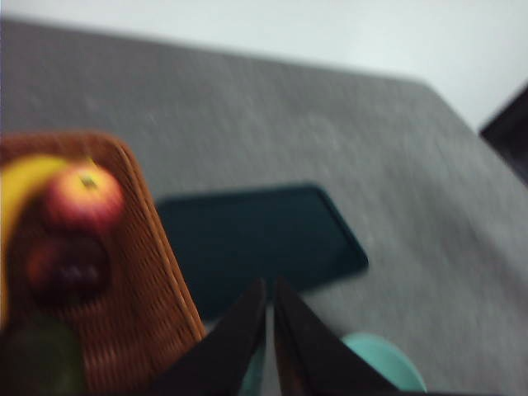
What is the distance that the fingertips are from the yellow banana, in cm? Answer in JSON.

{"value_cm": 31.9}

What is the distance that the fingertips are from the brown wicker basket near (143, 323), in cm? Answer in JSON.

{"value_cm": 26.1}

What is the distance that the fingertips are from the red-orange apple near (83, 198), in cm? Answer in JSON.

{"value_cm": 26.7}

